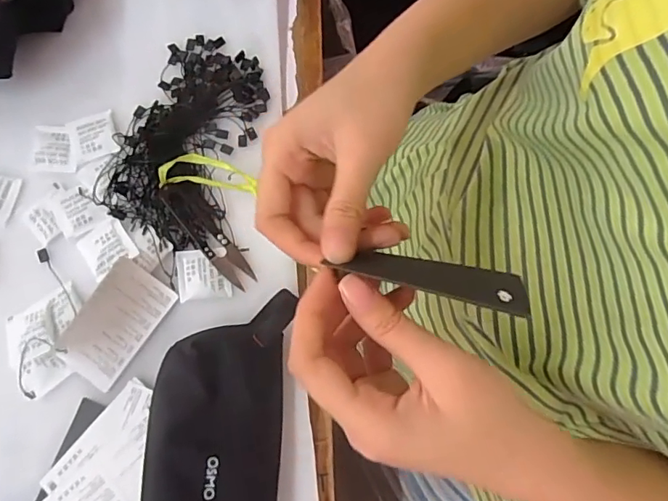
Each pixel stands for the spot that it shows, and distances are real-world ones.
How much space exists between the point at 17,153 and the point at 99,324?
0.532 feet

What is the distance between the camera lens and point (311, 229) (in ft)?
0.864

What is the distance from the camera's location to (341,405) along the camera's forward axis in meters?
0.216

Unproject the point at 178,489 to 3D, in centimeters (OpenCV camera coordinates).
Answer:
(-10.0, 15.2, 31.9)

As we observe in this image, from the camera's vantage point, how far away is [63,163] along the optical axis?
1.297ft

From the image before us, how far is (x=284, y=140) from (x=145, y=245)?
19.6 centimetres

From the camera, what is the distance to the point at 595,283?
0.889 feet

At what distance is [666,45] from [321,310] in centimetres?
17.2

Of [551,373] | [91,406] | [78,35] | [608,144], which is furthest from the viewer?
[78,35]

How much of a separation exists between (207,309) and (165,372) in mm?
67

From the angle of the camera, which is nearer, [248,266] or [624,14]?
[624,14]

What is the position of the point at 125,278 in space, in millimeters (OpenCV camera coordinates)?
(-163, 22, 380)

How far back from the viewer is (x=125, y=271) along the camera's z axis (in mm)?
380

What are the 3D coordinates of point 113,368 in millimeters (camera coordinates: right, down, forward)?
(-167, 89, 369)

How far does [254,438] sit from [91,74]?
329 mm

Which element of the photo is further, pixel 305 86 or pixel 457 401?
pixel 305 86

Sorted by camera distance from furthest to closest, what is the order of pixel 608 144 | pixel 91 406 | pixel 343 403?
1. pixel 91 406
2. pixel 608 144
3. pixel 343 403

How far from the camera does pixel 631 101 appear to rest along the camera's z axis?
0.230m

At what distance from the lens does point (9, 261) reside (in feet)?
1.246

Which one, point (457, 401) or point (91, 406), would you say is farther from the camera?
point (91, 406)

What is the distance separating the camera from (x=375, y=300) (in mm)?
232

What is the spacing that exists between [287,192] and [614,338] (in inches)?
6.63

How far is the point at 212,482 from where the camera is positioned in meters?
0.324
